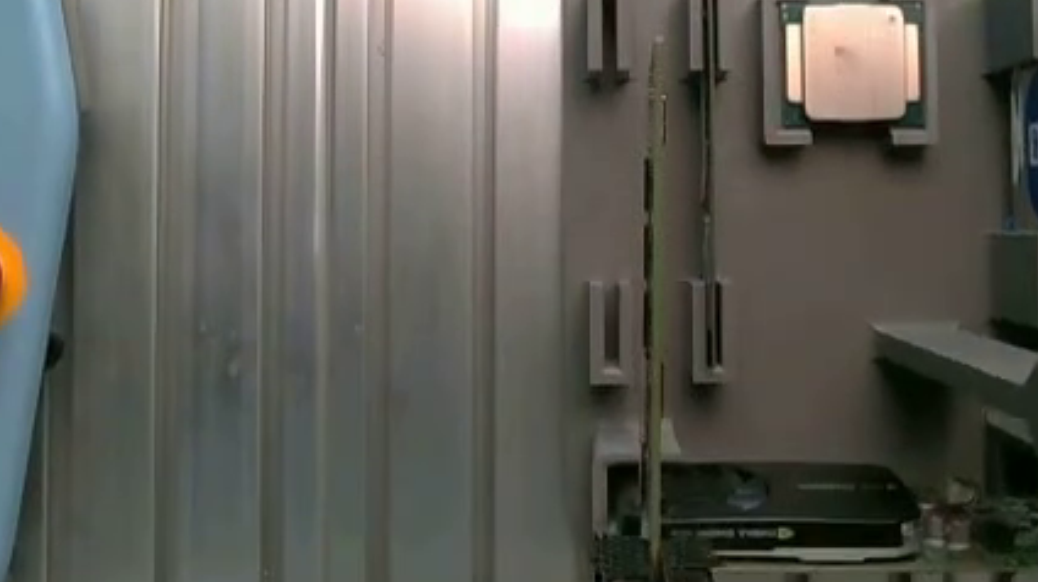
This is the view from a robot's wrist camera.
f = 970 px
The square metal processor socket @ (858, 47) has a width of 3.7 centimeters.
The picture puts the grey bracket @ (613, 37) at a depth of 34.8 centimeters.
